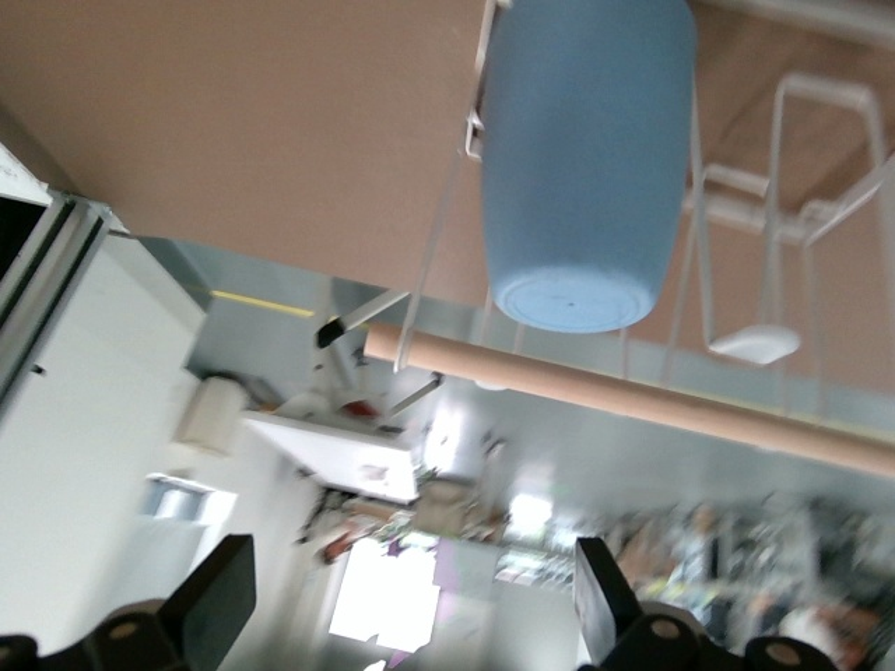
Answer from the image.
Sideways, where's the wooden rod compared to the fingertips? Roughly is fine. My estimate is 3 in right.
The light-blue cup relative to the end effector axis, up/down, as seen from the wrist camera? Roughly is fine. It's 5 in up.
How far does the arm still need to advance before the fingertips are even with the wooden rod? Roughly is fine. Close to 2 in.
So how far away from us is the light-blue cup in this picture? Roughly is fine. Roughly 6 in from the viewpoint.
